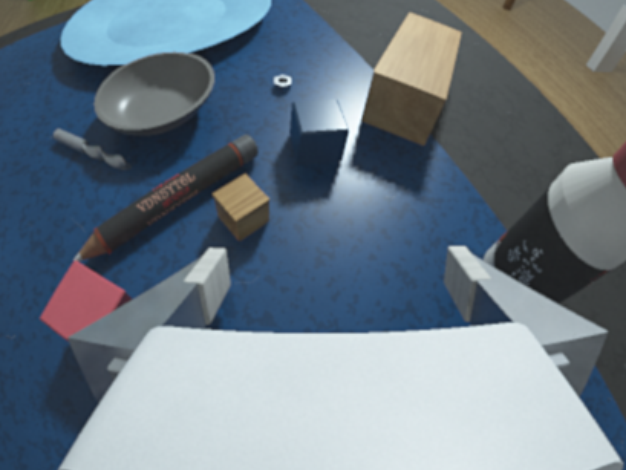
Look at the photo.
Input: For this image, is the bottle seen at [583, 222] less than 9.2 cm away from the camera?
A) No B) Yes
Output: A
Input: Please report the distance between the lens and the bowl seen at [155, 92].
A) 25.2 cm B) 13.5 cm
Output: A
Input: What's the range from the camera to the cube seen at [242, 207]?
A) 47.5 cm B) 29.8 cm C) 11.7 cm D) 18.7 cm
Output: D
